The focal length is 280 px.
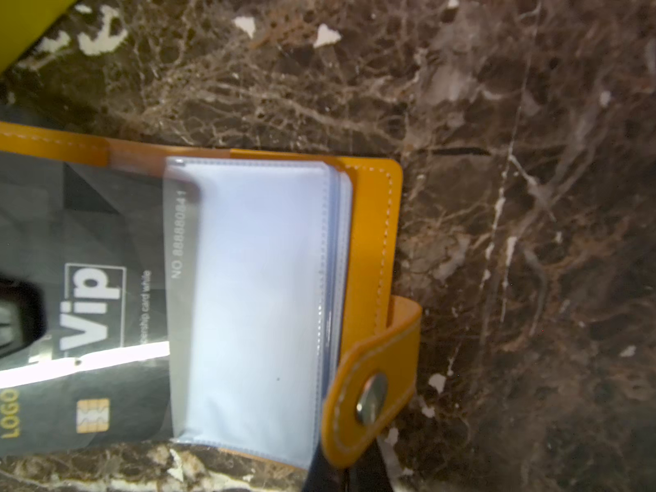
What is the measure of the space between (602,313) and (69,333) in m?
0.164

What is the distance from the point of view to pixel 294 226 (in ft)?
0.284

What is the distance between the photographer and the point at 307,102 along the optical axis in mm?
93

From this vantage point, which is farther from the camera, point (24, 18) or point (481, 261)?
point (24, 18)

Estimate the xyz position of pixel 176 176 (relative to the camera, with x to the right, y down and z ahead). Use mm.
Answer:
(-49, -21, 93)

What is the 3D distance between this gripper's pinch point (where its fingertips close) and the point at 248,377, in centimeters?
3.4

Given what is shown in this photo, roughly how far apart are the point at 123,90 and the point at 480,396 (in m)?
0.163

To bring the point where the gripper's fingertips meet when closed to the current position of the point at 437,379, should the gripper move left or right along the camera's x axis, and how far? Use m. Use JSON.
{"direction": "right", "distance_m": 0.032}

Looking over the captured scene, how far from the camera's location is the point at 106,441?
3.86 inches

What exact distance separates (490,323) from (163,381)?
0.112 meters

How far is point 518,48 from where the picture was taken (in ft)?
0.255

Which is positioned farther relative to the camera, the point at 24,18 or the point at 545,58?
the point at 24,18

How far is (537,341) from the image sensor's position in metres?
0.082

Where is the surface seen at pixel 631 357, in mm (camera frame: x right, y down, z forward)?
(91, 31, 76)

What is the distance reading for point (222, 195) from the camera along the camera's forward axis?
0.091 meters

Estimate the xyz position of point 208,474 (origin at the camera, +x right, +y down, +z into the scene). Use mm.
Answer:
(-49, 89, 114)

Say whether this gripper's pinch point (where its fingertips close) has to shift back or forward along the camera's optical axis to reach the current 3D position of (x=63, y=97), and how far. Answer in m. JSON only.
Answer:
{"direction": "forward", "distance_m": 0.023}

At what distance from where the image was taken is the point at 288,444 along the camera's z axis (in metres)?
0.093

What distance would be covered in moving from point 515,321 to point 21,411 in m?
0.160

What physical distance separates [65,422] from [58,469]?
7.1 centimetres

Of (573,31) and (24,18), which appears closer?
(573,31)

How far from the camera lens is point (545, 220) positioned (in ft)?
0.259

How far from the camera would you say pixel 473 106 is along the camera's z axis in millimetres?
81

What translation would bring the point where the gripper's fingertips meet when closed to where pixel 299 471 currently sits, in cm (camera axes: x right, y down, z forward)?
(-1.6, 2.8, 1.2)

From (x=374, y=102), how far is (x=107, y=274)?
0.098m
